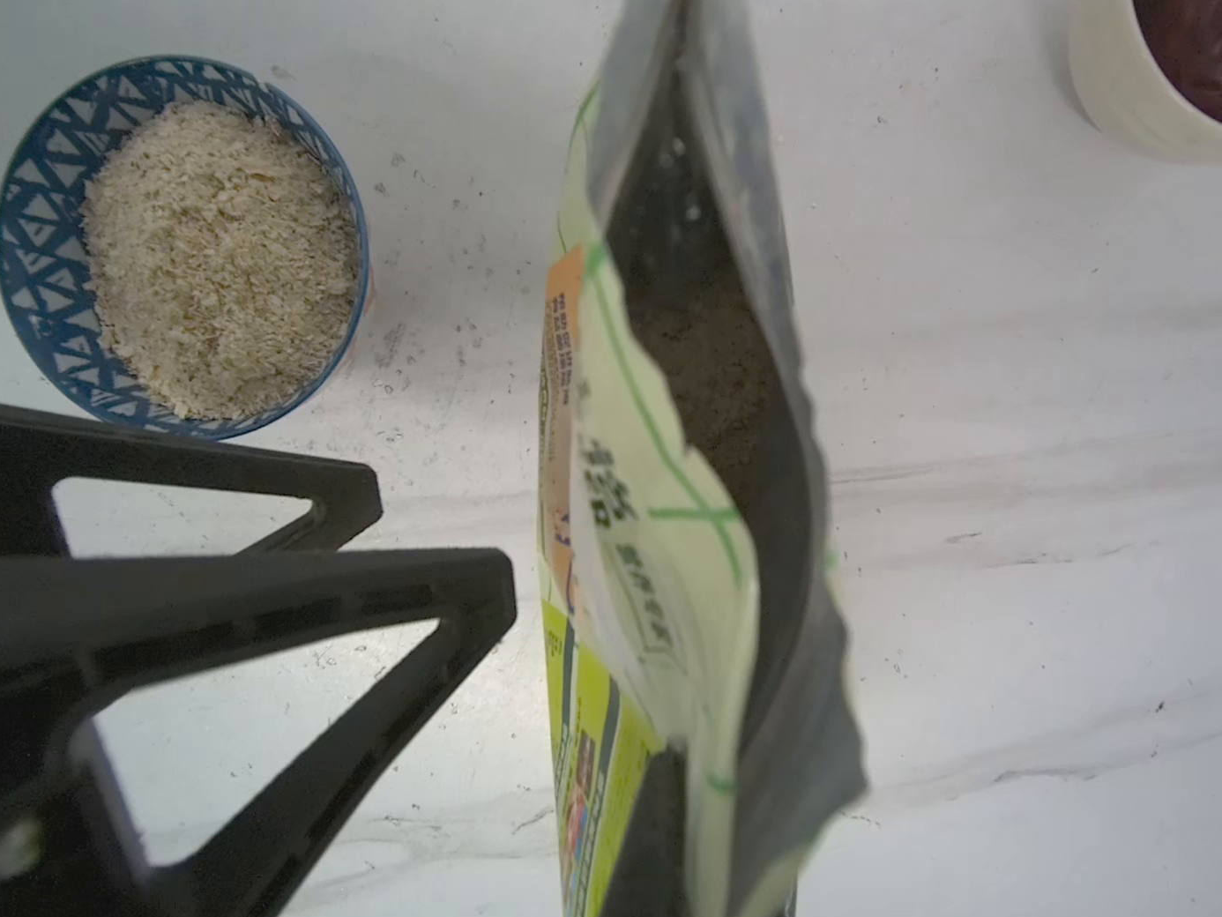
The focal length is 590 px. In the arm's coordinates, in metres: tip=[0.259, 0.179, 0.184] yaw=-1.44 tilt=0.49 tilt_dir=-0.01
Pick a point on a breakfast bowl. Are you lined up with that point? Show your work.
Breakfast bowl: pixel (42, 217)
Where the gripper would land: (668, 573)
Error right in the image: about -0.208 m
Error up in the image: about 0.121 m
Image right, in the arm's axes = (cos(yaw), sin(yaw)) = (cos(-1.44), sin(-1.44)) = (0.130, -0.991)
Image up, in the arm's axes = (-sin(yaw), cos(yaw)) = (0.991, 0.130)
Move = error right * image right + error up * image up = -0.208 * (0.130, -0.991) + 0.121 * (0.991, 0.130) = (0.093, 0.222) m
Target = tip + move = (0.259, 0.179) + (0.093, 0.222) = (0.352, 0.401) m
Length of the move = sqrt(0.093^2 + 0.222^2) = 0.241 m
Lined up (within 0.02 m)? 0.241 >= 0.02, so no
